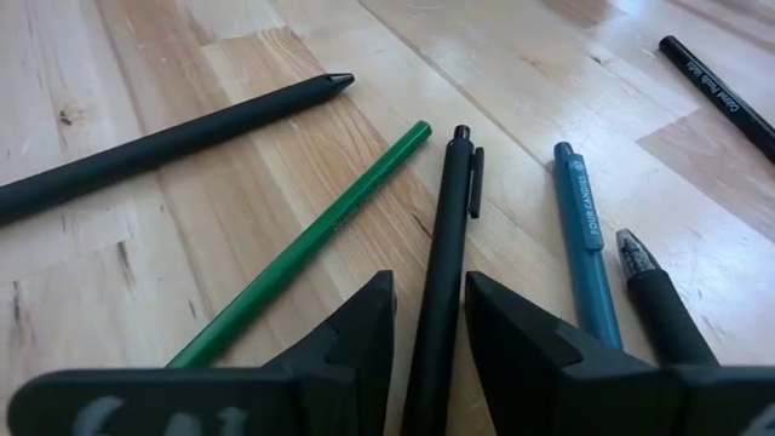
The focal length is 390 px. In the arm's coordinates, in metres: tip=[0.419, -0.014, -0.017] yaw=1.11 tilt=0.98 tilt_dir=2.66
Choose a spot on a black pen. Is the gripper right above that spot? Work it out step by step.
Black pen: pixel (442, 259)
Spot straight below the gripper: (427, 289)
Error right in the picture ≈ 0.005 m
Error up in the picture ≈ 0.008 m
Picture right, in the arm's axes = (cos(yaw), sin(yaw)) = (cos(1.11), sin(1.11)) = (0.445, 0.896)
Picture up, in the arm's axes = (-sin(yaw), cos(yaw)) = (-0.896, 0.445)
Move = error right · picture right + error up · picture up = 0.005 · (0.445, 0.896) + 0.008 · (-0.896, 0.445) = (-0.005, 0.008) m
New position = tip + move = (0.419, -0.014) + (-0.005, 0.008) = (0.414, -0.006) m
Distance to move = √((-0.005)² + 0.008²) = 0.009 m
Lined up (within 0.02 m)? 0.009 < 0.02, so yes
